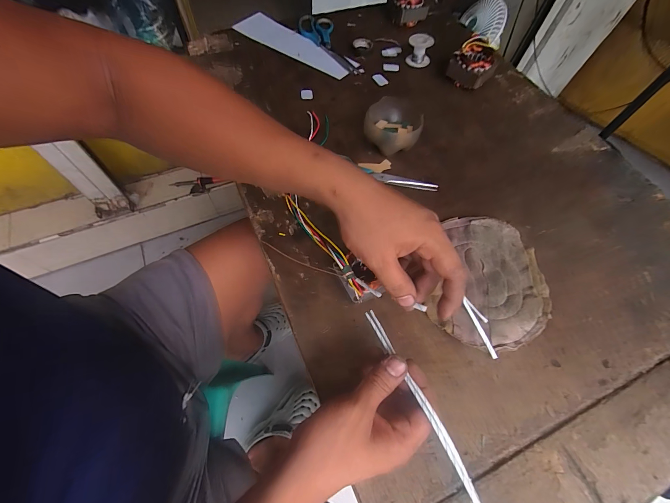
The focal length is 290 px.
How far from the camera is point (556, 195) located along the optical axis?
47.9 centimetres

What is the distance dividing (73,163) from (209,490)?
2.973ft

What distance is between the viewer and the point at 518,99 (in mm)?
592

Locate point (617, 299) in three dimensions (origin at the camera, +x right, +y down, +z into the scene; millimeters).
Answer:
(385, 66, 400)

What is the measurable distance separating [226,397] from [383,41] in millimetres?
807

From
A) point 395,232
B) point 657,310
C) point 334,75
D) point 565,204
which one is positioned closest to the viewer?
point 395,232

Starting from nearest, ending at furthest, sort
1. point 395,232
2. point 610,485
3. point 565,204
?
1. point 395,232
2. point 610,485
3. point 565,204

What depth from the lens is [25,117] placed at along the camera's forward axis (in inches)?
8.26

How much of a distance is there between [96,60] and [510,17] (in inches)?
62.53

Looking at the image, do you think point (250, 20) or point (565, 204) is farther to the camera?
point (250, 20)

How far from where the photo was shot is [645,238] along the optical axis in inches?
17.79

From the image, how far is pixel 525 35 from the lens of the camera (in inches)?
47.32

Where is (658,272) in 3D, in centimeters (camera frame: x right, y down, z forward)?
(46.6, 3.0, 42.2)

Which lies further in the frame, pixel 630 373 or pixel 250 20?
pixel 250 20

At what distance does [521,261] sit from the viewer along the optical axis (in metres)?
0.406

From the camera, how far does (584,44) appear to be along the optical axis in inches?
51.56

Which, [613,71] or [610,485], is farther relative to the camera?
[613,71]

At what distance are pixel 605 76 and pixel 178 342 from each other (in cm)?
212.2

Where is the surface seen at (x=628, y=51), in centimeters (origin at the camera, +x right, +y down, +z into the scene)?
(133.4, -90.8, 133.5)

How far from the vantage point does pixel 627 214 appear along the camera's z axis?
47.1 centimetres

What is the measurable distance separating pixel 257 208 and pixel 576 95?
198.7cm

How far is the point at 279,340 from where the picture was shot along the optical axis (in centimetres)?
96.3

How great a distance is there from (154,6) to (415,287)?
99.7 cm
